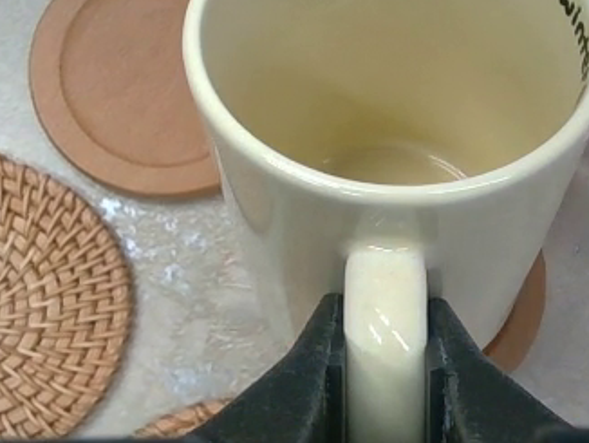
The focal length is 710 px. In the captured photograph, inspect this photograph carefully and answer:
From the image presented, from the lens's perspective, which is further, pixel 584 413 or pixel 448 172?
pixel 584 413

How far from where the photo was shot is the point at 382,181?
19.9 centimetres

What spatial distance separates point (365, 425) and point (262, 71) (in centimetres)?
8.8

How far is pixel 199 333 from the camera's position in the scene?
23.5cm

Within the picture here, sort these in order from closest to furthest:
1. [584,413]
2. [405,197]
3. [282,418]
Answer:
[282,418]
[405,197]
[584,413]

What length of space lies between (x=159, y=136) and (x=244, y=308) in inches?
2.47

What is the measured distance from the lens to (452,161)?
0.647 feet

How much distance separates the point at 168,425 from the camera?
224mm

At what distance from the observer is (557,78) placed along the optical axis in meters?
0.145

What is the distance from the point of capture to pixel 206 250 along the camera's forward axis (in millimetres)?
240

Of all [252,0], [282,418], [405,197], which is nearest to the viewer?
[282,418]

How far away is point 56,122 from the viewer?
0.242m

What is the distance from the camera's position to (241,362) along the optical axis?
9.18 inches

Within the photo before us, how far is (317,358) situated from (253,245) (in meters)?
0.049

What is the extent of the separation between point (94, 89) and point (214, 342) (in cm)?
9.2

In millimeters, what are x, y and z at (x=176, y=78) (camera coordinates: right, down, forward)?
(-39, -48, 245)

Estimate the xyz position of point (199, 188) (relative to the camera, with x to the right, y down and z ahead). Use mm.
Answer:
(-30, -10, 237)

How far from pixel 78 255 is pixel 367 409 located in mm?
148

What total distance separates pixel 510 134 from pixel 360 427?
0.093 metres

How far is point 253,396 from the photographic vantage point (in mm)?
94

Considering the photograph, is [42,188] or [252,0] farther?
[42,188]

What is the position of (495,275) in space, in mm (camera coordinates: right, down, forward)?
(40, 11, 139)

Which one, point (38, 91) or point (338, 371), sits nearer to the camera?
point (338, 371)
